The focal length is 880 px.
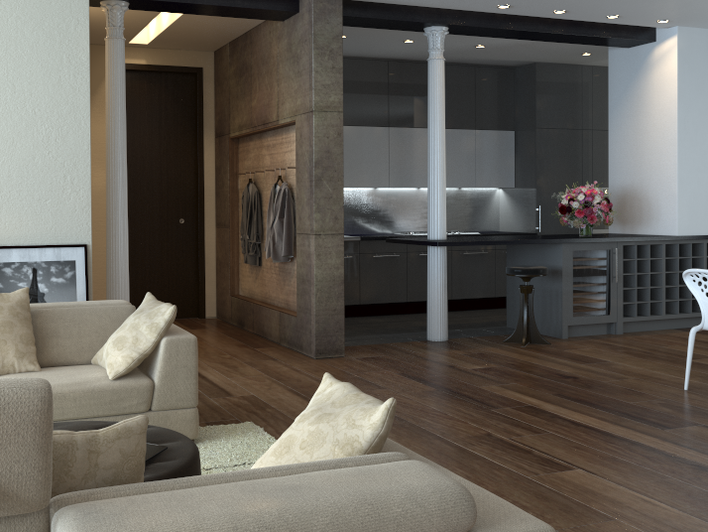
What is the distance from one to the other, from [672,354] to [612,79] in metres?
3.43

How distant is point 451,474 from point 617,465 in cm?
240

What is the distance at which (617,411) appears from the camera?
18.0 ft

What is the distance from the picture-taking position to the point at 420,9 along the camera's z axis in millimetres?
7803

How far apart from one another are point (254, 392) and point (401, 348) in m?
2.12

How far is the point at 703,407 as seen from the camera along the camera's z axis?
18.3ft

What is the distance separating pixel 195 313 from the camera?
32.4ft

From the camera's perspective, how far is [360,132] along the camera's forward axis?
10248 millimetres

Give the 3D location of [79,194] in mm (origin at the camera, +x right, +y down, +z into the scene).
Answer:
(-2023, -529, 6385)

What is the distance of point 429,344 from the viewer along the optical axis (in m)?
8.00

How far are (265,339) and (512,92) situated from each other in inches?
193

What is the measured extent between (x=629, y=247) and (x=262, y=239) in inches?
142

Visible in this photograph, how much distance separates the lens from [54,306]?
4995 mm

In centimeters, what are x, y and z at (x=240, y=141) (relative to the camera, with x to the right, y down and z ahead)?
(-121, -132, 926)

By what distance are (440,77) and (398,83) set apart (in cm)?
240

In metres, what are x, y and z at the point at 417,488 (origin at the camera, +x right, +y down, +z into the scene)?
(0.13, 0.44, 1.79)

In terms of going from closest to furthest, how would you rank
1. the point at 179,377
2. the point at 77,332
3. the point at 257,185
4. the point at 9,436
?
the point at 9,436 → the point at 179,377 → the point at 77,332 → the point at 257,185

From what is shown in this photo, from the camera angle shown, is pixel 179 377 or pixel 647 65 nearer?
pixel 179 377

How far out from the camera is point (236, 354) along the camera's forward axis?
24.5ft

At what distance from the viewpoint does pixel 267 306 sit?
27.4 ft

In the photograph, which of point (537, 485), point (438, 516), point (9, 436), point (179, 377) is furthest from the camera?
point (179, 377)

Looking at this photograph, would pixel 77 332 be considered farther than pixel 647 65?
No

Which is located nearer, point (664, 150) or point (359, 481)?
point (359, 481)
